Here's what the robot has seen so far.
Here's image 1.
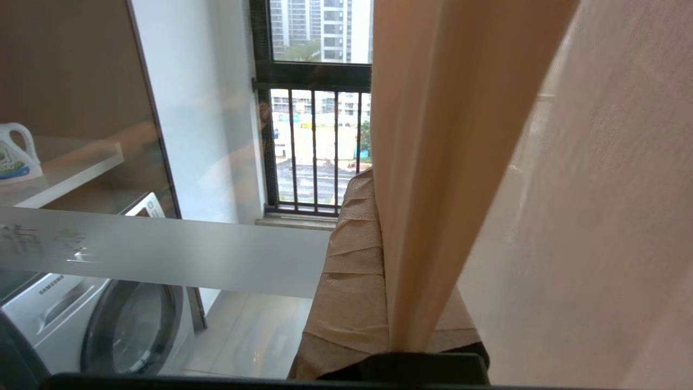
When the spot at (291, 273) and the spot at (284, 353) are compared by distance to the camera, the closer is the spot at (291, 273).
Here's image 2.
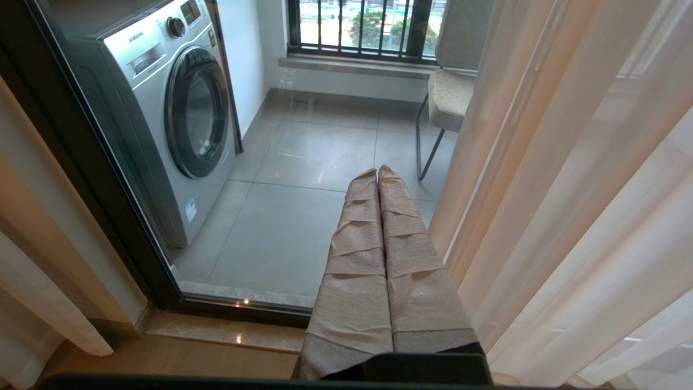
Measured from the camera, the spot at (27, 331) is 903 millimetres away.
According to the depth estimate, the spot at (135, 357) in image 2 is 1000 millimetres from the camera.
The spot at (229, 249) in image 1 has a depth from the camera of 568 millimetres.
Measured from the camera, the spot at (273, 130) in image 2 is 1644 millimetres away.
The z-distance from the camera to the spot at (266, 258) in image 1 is 566 millimetres.
